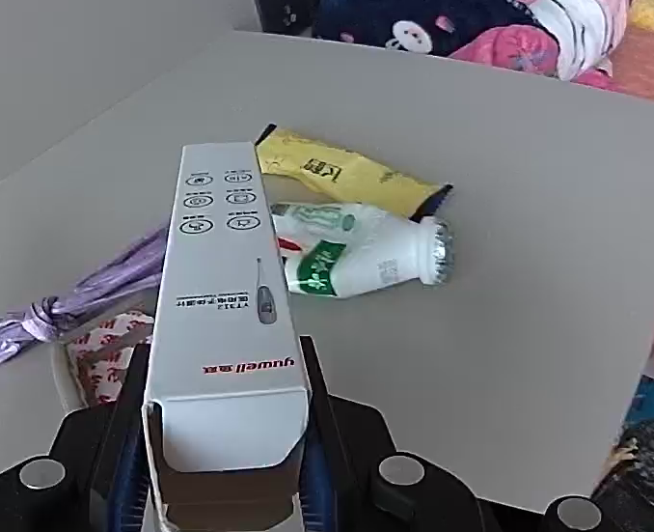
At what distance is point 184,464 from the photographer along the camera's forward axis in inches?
3.67

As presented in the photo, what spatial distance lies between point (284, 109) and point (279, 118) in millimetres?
12

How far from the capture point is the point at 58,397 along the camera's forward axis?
0.904 ft

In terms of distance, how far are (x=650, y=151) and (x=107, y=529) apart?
37.7cm

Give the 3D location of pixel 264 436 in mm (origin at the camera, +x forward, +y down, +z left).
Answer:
(94, 28, 9)

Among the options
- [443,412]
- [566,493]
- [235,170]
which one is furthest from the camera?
[443,412]

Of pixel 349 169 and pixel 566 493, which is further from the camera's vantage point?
pixel 349 169

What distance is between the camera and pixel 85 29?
0.460 metres

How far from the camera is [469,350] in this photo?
26.5cm

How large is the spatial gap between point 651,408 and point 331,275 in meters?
0.922

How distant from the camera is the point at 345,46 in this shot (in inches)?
20.09

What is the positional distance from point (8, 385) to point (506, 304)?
0.260m

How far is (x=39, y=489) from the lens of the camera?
72mm

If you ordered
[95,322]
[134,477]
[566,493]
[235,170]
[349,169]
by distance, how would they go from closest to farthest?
[134,477]
[235,170]
[566,493]
[95,322]
[349,169]

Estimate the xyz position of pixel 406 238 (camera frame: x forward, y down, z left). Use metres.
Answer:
(0.270, -0.012, -0.036)

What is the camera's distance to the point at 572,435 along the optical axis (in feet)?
0.738

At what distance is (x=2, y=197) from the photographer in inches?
16.74

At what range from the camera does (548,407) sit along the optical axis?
237 millimetres

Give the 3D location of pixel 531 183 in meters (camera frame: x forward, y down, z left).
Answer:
(0.338, -0.046, -0.123)

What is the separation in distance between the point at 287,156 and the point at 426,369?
0.164 m

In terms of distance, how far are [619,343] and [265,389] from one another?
0.711 feet

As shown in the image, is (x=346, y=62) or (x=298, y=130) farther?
(x=346, y=62)
